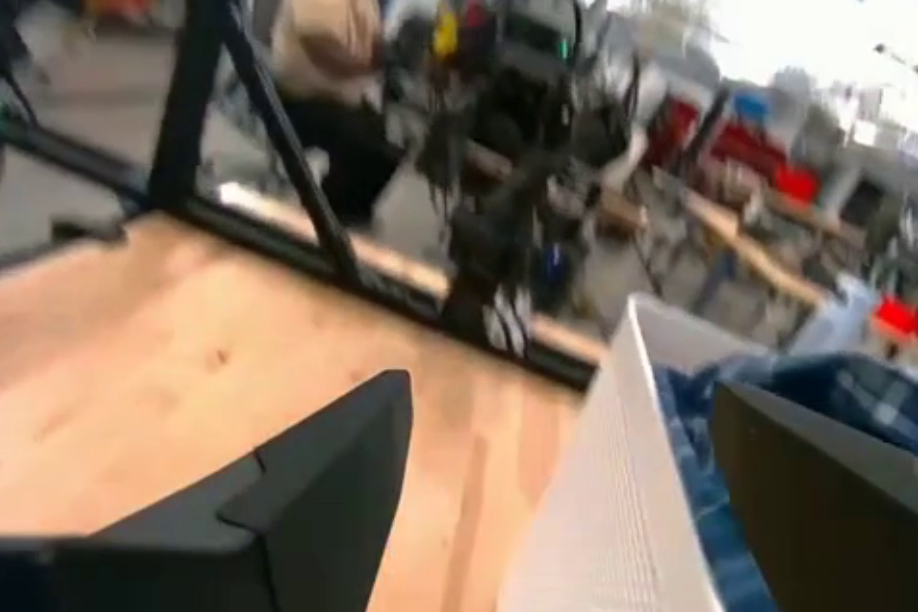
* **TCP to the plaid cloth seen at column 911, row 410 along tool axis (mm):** 90
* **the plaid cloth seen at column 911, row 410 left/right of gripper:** right
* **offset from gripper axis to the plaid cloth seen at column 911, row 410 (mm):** right: 131, down: 49
